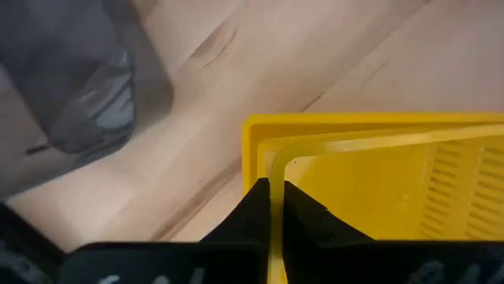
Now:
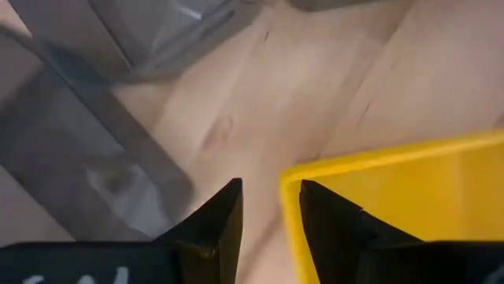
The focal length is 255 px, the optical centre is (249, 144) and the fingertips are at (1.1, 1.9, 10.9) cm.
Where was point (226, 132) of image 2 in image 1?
[225, 45]
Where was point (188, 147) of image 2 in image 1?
[180, 50]
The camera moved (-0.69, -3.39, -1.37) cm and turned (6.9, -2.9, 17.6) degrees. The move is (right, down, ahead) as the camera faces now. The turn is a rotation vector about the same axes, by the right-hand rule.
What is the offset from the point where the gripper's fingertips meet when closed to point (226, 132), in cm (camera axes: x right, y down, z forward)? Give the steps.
Same point in image 1: (225, 45)
Lens distortion: small
With the camera's turn undone = (225, 45) rotated by (-6.9, 2.9, -17.6) degrees = (215, 88)
Parallax in y = 88 - 132 = -44 px
Pixels from centre = 88 - 144 = -56 px
Depth = (focal length * move down - pixels from centre * move ahead) / parallax = (255 * (-3.39) - (-56) * (-1.37)) / (-44) = (-864.45 - 76.72) / (-44) = -941.17 / (-44) = 21.4 cm
Right of the camera = (x - centre x) * depth / focal length = (226 - 249) * 21.4 / 255 = -1.9 cm
Down from the camera = (y - centre y) * depth / focal length = (132 - 144) * 21.4 / 255 = -1.0 cm
From the fingertips = (right, down, depth) - fingertips = (-1.9, -1.0, 21.4) - (1.1, 1.9, 10.9) = (-3.0, -2.9, 10.5) cm
Would closing now pinch that exact spot? no
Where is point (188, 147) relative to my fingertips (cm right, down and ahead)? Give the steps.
Same point in image 1: (180, 50)
Lens distortion: small
With the camera's turn undone = (180, 50) rotated by (-6.9, 2.9, -17.6) degrees = (176, 106)
Parallax in y = 106 - 147 = -41 px
Pixels from centre = 106 - 144 = -38 px
Depth = (focal length * move down - pixels from centre * move ahead) / parallax = (255 * (-3.39) - (-38) * (-1.37)) / (-41) = (-864.45 - 52.06) / (-41) = -916.51 / (-41) = 22.4 cm
Right of the camera = (x - centre x) * depth / focal length = (188 - 249) * 22.4 / 255 = -5.4 cm
Down from the camera = (y - centre y) * depth / focal length = (147 - 144) * 22.4 / 255 = 0.3 cm
From the fingertips = (right, down, depth) - fingertips = (-5.4, 0.3, 22.4) - (1.1, 1.9, 10.9) = (-6.5, -1.6, 11.5) cm
Would closing now pinch that exact spot? no
